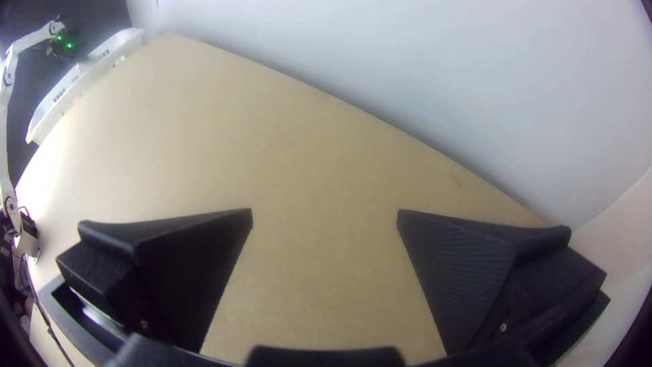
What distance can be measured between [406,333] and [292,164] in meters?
0.297

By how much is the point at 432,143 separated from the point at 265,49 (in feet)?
1.674

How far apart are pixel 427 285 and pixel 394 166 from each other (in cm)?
31.1

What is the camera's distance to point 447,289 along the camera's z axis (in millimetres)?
63

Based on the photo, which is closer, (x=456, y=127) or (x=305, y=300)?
(x=305, y=300)

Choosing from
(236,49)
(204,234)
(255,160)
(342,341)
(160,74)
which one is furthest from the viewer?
(236,49)

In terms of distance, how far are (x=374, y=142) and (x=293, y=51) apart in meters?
0.330

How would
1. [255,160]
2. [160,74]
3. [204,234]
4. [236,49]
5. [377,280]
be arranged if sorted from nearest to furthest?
[204,234]
[377,280]
[255,160]
[160,74]
[236,49]

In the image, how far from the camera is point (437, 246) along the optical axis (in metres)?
0.073

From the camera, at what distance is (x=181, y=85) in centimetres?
41.5

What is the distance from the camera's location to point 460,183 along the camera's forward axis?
0.378m

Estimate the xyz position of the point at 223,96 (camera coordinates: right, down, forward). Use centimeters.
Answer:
(-20.0, -11.4, 41.1)

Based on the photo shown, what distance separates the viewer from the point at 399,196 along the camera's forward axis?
13.58 inches

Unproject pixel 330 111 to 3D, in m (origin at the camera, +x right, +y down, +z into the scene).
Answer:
(0.007, -0.082, 0.427)

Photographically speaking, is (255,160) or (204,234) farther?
(255,160)

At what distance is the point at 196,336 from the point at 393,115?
54.8cm

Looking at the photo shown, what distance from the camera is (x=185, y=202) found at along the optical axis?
0.935 ft

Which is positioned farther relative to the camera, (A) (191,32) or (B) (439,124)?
(A) (191,32)

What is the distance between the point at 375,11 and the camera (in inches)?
15.08

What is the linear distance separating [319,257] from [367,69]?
397 millimetres

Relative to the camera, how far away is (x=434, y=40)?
366 mm

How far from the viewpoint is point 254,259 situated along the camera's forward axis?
26.2 cm

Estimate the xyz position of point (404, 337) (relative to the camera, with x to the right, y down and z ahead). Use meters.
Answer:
(0.102, 0.238, 0.223)
